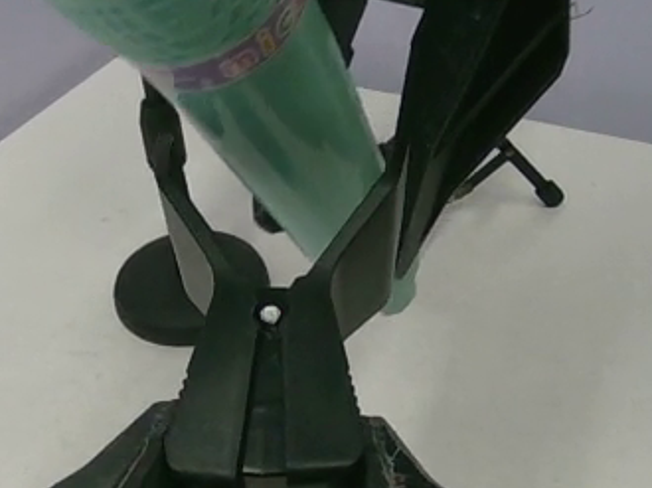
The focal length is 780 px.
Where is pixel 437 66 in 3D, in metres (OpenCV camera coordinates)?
(0.025, -0.040, 0.185)

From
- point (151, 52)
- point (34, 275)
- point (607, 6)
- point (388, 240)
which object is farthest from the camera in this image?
point (607, 6)

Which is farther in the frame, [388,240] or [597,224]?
[597,224]

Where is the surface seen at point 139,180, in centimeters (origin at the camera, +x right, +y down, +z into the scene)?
(-15.9, -5.3, 66.5)

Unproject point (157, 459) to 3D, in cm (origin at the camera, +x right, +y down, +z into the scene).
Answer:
(-2.5, 3.2, 11.2)

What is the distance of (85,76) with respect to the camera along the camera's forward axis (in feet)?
2.81

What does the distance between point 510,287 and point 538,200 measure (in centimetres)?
10.9

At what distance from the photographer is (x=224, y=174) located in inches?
26.35

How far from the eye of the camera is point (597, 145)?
2.249 ft

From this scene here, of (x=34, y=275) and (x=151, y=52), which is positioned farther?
(x=34, y=275)

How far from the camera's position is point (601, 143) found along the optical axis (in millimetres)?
688

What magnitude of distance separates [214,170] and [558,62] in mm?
482

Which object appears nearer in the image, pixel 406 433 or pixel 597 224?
pixel 406 433

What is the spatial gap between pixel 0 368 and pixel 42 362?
28mm

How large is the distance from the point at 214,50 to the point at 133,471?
7.2cm

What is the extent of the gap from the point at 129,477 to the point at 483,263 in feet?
1.60

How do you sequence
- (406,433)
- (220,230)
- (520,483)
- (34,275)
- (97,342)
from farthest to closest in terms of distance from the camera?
(220,230), (34,275), (97,342), (406,433), (520,483)

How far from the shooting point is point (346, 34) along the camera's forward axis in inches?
9.26

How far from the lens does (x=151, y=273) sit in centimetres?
54.7

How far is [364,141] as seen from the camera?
186 mm

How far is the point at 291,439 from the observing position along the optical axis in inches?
4.68

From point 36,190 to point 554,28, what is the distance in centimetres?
54.4

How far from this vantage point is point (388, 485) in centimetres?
10.0
